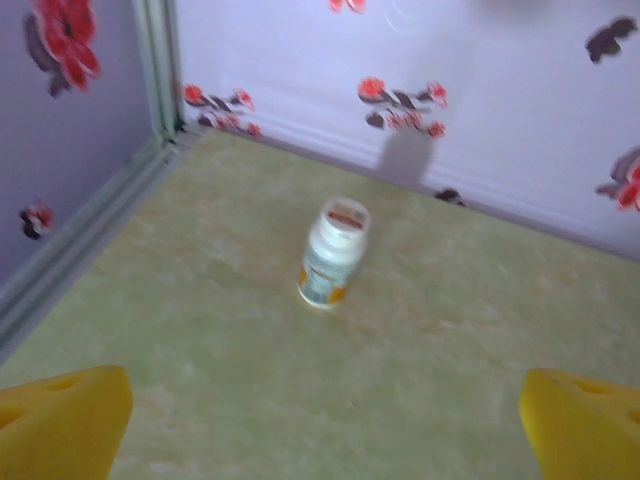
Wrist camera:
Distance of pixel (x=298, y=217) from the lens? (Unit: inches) about 17.9in
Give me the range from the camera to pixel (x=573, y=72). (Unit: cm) about 39.9cm
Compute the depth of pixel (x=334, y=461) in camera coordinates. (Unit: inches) about 11.6in
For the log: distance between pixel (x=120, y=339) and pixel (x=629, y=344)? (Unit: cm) about 50.7cm
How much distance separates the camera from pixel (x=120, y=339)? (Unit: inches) about 12.9in
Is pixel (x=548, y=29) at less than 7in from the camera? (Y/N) N
